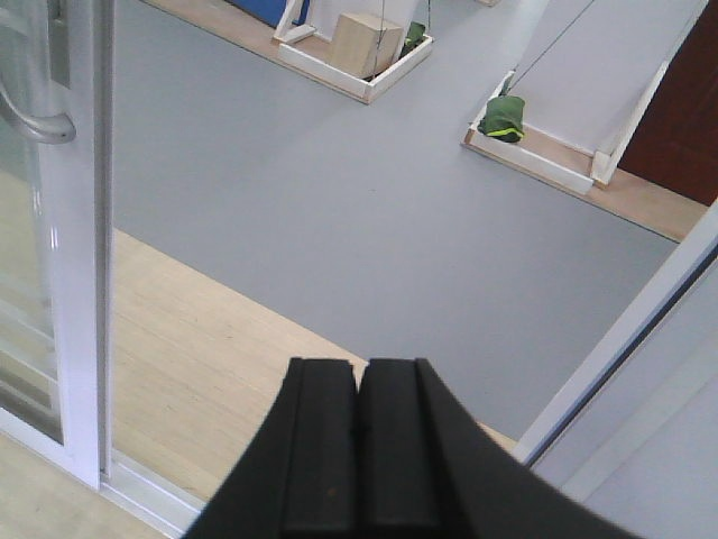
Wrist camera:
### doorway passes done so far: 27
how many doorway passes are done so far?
27 doorway passes are done so far.

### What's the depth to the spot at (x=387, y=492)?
Around 7.7 cm.

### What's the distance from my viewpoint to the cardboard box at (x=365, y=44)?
That's 275.1 cm.

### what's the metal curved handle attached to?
the door frame on the left

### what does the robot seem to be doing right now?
going through a doorway

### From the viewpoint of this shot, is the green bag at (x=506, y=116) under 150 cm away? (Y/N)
N

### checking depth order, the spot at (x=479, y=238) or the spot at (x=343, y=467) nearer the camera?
The spot at (x=343, y=467), by the look of it.

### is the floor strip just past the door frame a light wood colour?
Yes, it's a light wood colour.

